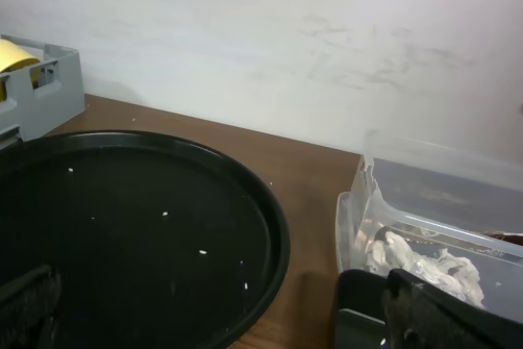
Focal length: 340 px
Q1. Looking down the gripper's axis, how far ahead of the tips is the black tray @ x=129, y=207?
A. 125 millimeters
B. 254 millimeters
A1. B.

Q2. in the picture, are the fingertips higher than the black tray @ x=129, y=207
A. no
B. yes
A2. A.

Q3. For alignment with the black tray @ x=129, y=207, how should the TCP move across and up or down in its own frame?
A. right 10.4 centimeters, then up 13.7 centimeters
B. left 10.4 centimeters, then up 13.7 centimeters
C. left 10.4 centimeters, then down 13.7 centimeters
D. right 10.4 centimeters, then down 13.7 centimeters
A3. C.

